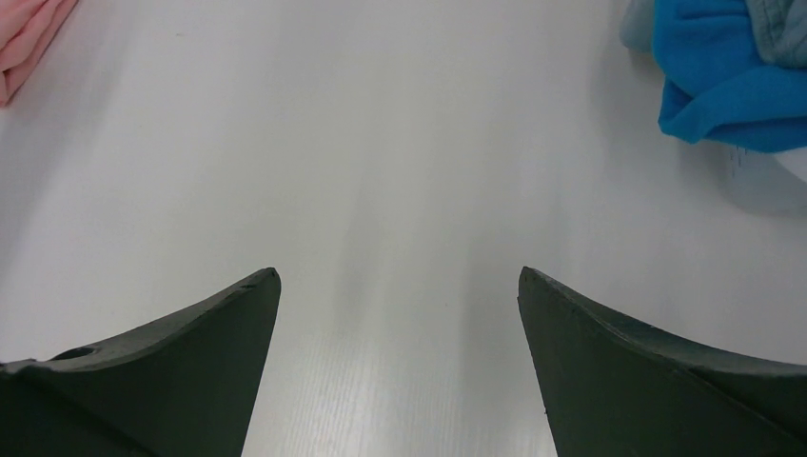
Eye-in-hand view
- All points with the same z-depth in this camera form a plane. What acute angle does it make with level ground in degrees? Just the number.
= 24
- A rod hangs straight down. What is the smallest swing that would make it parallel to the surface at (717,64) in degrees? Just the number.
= 62
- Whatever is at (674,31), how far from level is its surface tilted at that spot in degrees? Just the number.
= 38
